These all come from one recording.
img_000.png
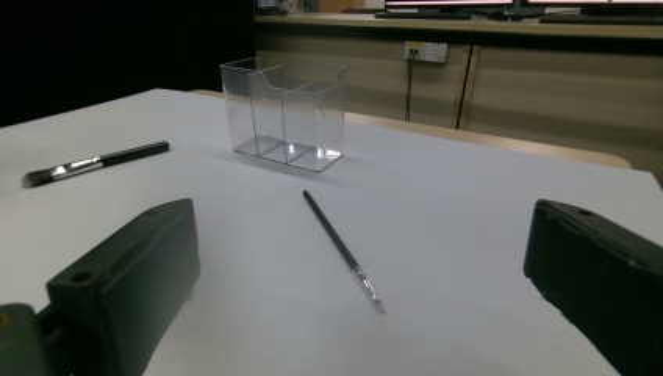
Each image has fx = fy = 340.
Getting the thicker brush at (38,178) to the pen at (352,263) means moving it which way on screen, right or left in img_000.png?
Right
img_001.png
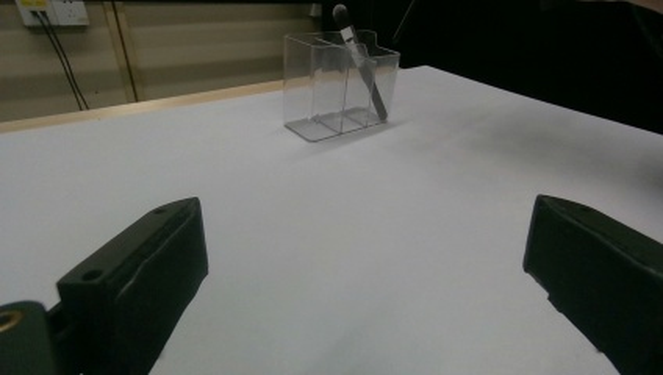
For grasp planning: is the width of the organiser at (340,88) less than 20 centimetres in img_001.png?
Yes
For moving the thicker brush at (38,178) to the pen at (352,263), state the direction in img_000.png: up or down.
Down
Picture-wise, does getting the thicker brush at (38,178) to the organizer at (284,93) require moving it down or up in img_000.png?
Up
